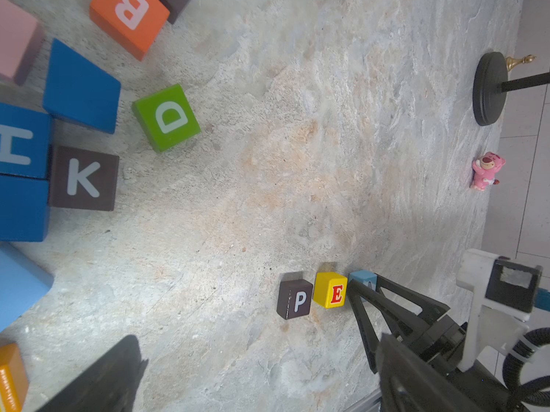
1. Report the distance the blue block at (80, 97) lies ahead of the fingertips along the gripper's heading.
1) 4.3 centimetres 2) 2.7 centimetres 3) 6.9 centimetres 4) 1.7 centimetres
3
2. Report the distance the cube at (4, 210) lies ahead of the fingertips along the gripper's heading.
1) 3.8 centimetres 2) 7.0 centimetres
1
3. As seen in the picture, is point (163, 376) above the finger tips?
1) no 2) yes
1
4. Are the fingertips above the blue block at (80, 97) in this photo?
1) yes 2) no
2
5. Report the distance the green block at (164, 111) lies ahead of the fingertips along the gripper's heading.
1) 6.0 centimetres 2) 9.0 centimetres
2
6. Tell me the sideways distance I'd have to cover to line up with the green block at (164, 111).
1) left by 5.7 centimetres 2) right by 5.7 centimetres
1
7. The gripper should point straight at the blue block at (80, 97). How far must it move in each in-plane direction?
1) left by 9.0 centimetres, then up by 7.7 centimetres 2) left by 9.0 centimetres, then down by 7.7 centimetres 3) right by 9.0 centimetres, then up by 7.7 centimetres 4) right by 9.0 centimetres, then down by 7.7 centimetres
1
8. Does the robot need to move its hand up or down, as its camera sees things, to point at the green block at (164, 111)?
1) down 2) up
2
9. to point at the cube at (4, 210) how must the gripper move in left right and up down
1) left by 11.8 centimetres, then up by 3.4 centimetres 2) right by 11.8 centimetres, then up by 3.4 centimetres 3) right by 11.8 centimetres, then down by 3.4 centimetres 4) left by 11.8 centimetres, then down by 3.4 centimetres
1
